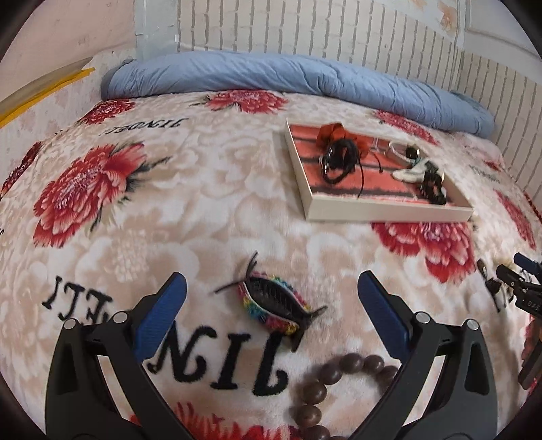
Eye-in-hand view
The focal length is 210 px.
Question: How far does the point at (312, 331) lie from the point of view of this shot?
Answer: 0.152 m from the camera.

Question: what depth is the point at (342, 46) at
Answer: 0.828 m, roughly.

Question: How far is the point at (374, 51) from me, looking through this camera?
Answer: Approximately 0.813 m.

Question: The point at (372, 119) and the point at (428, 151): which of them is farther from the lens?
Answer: The point at (372, 119) sits farther back.

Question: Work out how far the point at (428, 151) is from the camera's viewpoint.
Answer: About 0.455 m.

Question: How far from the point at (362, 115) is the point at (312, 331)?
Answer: They're about 0.668 m apart.

